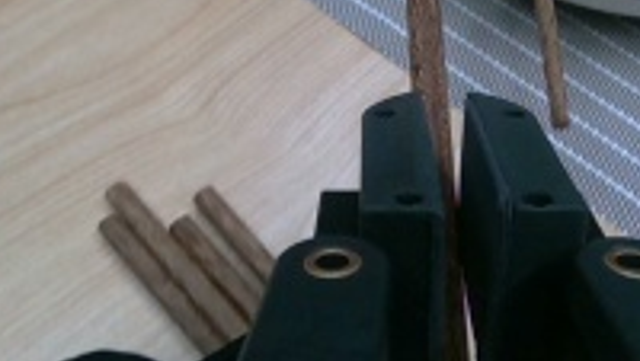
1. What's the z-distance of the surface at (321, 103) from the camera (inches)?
Depth: 9.0 in.
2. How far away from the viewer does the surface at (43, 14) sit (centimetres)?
That's 25.3 cm.
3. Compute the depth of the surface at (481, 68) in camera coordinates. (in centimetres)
Roughly 23.6 cm from the viewpoint.
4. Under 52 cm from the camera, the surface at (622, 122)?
yep
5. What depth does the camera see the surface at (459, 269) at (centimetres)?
Looks like 9.7 cm.
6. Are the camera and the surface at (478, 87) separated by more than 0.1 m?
yep
